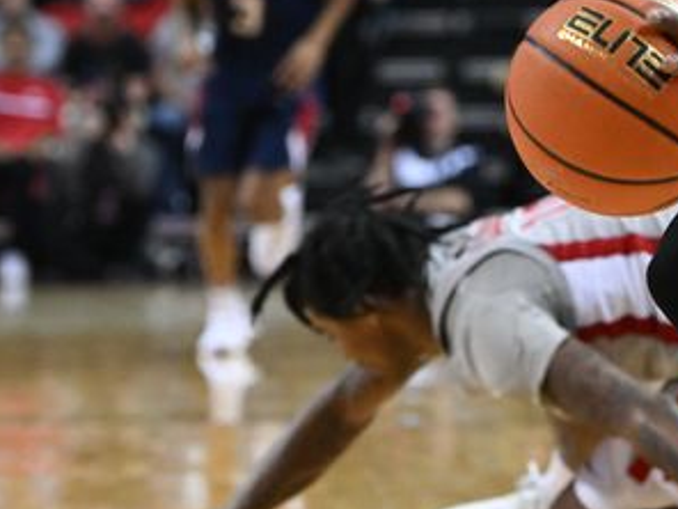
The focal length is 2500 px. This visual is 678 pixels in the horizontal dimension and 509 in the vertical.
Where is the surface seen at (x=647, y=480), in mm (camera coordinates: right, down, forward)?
(591, 435, 4792)

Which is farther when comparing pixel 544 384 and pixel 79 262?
pixel 79 262

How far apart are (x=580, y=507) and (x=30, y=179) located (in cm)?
1025

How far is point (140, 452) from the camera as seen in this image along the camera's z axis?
268 inches

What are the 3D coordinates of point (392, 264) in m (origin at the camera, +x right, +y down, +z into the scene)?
(0.10, 0.02, 4.71)

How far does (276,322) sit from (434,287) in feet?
22.1

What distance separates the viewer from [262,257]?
10387 mm

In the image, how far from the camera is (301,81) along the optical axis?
960cm

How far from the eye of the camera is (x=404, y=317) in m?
4.77

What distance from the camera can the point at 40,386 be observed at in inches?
339

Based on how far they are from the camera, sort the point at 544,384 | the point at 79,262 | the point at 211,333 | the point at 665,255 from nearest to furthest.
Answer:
the point at 665,255 → the point at 544,384 → the point at 211,333 → the point at 79,262

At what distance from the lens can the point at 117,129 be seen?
14626 mm

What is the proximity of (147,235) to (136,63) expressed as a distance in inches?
40.6

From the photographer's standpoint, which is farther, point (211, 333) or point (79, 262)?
point (79, 262)

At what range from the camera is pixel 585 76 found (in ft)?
11.1

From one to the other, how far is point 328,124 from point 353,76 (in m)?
0.37

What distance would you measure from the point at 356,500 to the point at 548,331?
147 centimetres

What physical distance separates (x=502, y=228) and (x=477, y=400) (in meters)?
3.08

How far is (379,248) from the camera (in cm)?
470

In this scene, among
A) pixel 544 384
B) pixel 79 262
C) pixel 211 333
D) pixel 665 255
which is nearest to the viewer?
pixel 665 255

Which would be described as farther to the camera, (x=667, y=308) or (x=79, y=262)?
(x=79, y=262)

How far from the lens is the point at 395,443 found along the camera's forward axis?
698cm

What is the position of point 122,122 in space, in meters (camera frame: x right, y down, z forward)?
(-1.25, -0.77, 14.63)
